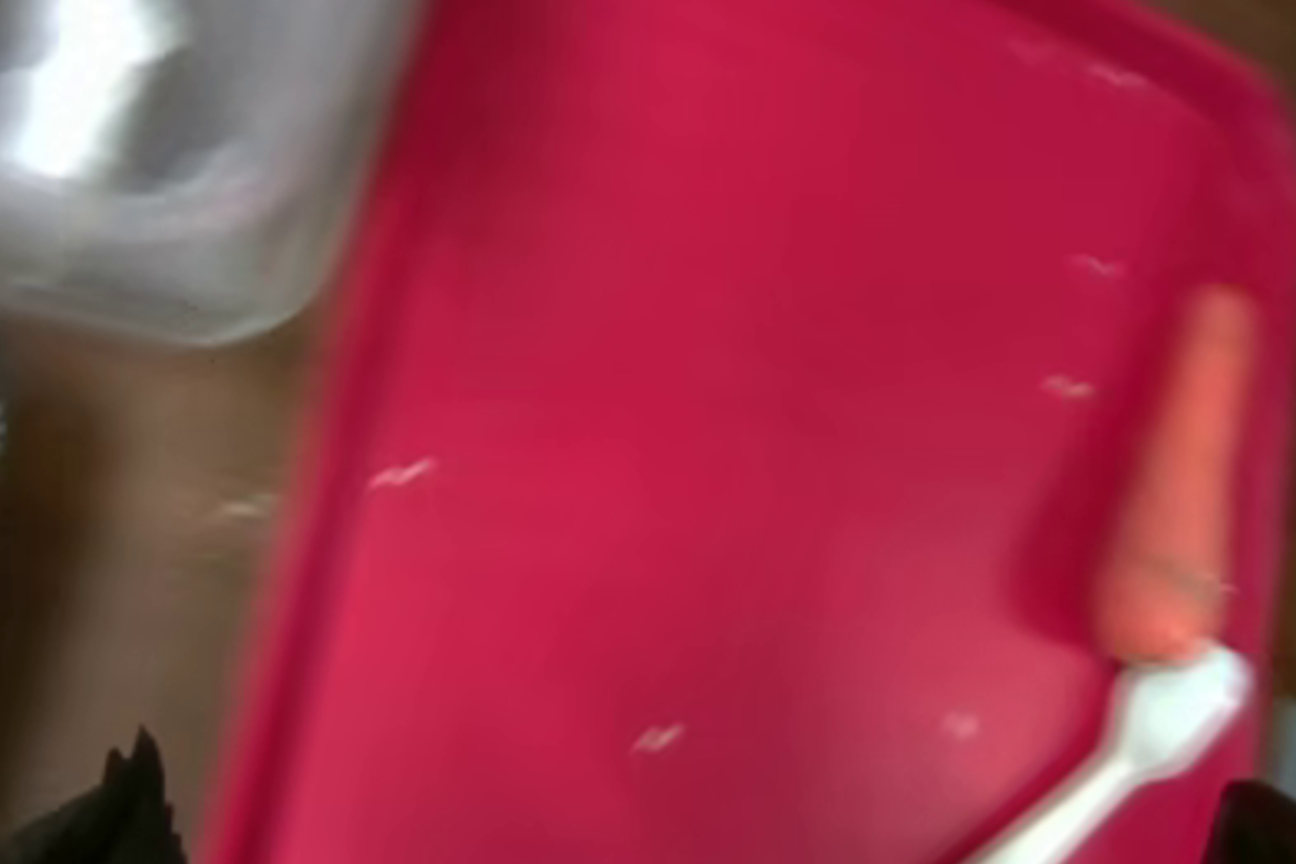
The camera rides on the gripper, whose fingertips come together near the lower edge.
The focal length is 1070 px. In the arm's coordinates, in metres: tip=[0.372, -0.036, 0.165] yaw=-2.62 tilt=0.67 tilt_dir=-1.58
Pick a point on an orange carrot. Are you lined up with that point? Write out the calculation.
Orange carrot: pixel (1185, 483)
Where the gripper would land if lowered vertically: (416, 669)
Offset right in the image ≈ 0.221 m
Offset up in the image ≈ 0.053 m
Image right, in the arm's axes = (cos(yaw), sin(yaw)) = (cos(-2.62), sin(-2.62)) = (-0.867, -0.498)
Image up, in the arm's axes = (-sin(yaw), cos(yaw)) = (0.498, -0.867)
Move = offset right × image right + offset up × image up = 0.221 × (-0.867, -0.498) + 0.053 × (0.498, -0.867) = (-0.165, -0.156) m
Goal = tip + move = (0.372, -0.036) + (-0.165, -0.156) = (0.207, -0.192) m
Distance to move = √((-0.165)² + (-0.156)²) = 0.227 m
Lined up (within 0.02 m)? 0.227 ≥ 0.02, so no
